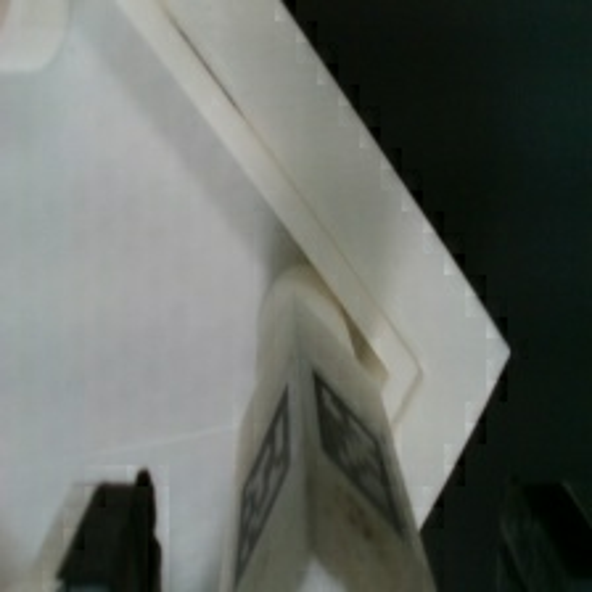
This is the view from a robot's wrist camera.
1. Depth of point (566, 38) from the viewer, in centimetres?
Roughly 14.7 cm.
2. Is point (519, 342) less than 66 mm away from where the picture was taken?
No.
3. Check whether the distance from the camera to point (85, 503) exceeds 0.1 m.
No.
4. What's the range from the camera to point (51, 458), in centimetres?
Roughly 15.7 cm.
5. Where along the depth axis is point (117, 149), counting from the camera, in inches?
Roughly 5.6 in.
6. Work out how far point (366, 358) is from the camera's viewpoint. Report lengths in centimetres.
Roughly 13.5 cm.
